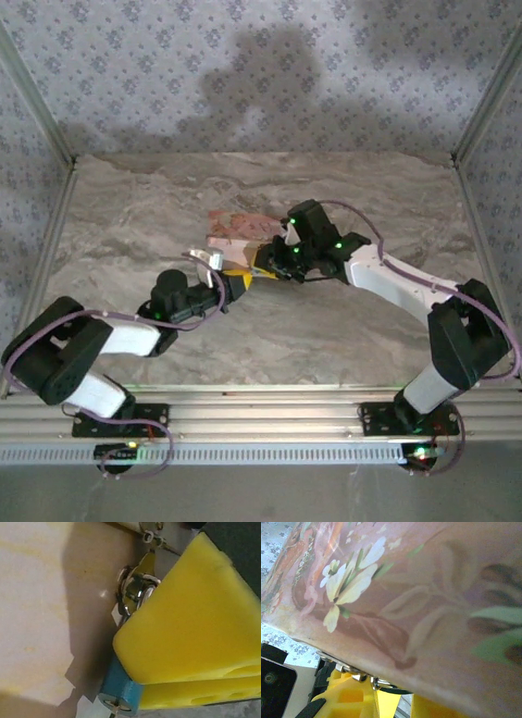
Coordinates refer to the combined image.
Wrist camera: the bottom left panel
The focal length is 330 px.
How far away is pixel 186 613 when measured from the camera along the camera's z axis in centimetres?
8.2

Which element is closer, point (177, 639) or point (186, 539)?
point (177, 639)

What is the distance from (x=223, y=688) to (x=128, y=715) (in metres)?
0.03

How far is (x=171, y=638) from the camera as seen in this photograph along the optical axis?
0.271 feet

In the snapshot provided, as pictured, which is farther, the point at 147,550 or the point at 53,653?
the point at 147,550

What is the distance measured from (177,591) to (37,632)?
36 millimetres

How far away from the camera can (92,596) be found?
0.276 ft

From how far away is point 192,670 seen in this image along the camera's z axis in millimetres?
80

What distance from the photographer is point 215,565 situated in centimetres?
8.2

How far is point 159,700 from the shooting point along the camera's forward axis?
0.10 m

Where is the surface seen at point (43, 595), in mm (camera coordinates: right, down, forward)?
(-18, -5, 67)

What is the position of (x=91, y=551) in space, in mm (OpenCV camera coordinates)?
(-10, -17, 79)

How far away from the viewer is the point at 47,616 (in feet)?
0.23

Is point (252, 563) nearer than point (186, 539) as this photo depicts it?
Yes

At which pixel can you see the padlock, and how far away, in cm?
(120,695), 8.7 cm

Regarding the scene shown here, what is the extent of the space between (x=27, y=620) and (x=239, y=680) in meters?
0.07

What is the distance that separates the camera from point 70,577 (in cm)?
7.4
